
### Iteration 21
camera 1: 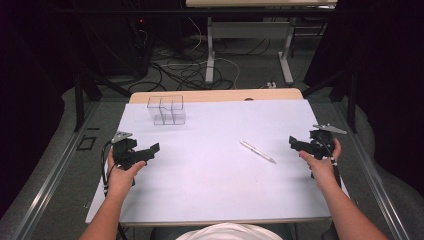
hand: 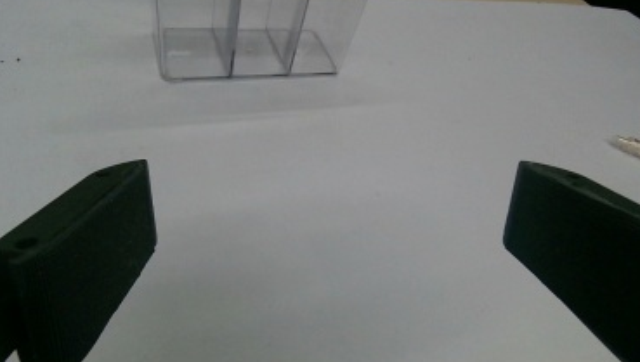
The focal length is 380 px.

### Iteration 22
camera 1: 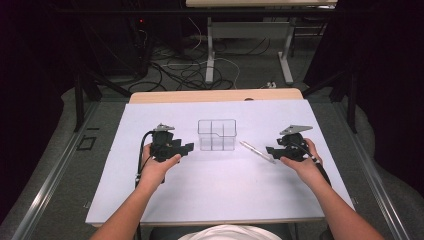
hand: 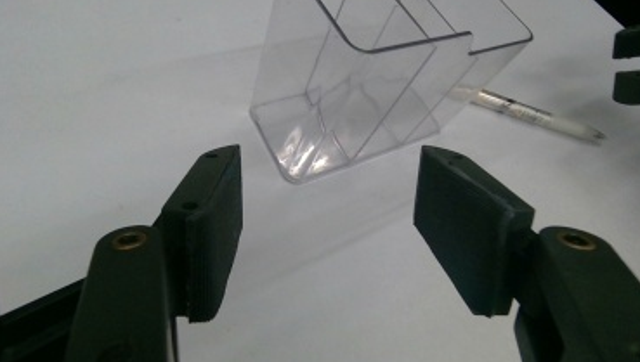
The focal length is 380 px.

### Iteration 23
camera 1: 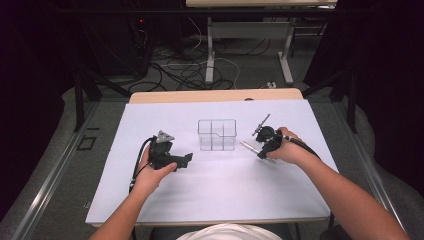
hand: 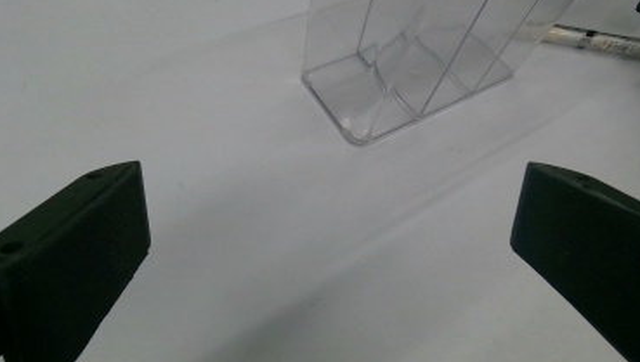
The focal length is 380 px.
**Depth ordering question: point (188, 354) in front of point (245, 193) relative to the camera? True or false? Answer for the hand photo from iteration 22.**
True

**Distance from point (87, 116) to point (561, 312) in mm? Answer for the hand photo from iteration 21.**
275

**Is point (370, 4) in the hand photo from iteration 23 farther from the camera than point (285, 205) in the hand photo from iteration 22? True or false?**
False

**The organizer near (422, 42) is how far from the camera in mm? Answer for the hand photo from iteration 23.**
145

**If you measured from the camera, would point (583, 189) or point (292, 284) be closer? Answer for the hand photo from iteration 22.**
point (292, 284)

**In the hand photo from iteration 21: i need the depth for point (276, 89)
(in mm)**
252

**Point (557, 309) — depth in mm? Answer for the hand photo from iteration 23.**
168

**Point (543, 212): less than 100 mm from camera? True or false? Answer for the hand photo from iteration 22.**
False

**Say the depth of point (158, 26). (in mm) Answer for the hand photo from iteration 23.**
220

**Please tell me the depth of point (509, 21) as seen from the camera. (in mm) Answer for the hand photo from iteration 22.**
201

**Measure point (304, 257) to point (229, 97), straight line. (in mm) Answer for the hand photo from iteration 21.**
115

